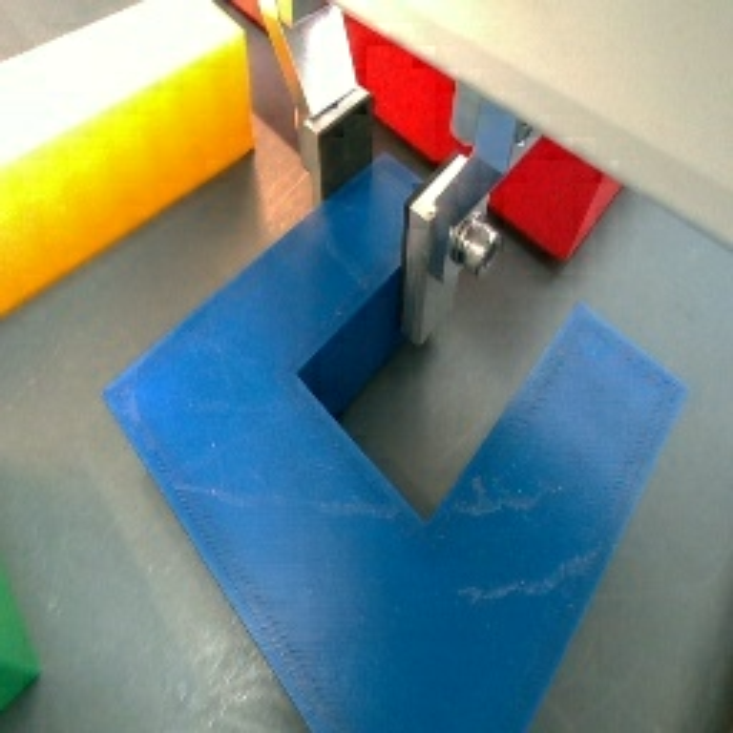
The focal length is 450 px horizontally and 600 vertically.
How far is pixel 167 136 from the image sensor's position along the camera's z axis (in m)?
0.159

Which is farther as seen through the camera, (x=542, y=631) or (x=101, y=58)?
(x=101, y=58)

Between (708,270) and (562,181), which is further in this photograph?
(708,270)

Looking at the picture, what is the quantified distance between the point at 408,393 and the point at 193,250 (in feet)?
0.290

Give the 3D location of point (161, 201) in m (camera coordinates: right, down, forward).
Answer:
(-0.075, -0.047, 0.170)

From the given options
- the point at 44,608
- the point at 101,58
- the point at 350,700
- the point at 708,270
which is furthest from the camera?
the point at 708,270

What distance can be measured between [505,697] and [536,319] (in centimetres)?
10.2

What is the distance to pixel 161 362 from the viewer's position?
0.120m

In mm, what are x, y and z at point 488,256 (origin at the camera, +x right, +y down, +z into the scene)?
(36, -23, 123)

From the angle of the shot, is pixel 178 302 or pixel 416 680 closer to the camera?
pixel 416 680

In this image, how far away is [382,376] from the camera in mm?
146

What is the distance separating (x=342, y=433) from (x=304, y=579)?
0.092 feet

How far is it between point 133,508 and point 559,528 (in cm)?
11.1

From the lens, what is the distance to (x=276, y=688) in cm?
10.7

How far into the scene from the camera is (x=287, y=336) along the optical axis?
12.4 centimetres

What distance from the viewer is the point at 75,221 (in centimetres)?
15.0

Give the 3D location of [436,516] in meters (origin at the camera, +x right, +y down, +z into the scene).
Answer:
(0.018, 0.026, 0.102)

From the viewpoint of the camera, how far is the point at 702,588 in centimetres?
12.3

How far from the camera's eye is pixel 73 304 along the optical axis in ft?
0.495

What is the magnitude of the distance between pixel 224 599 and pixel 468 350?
0.095 metres

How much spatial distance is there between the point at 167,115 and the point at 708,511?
199mm

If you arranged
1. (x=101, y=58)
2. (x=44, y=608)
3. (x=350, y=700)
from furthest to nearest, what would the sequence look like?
(x=101, y=58), (x=44, y=608), (x=350, y=700)

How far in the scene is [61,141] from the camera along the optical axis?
0.442ft
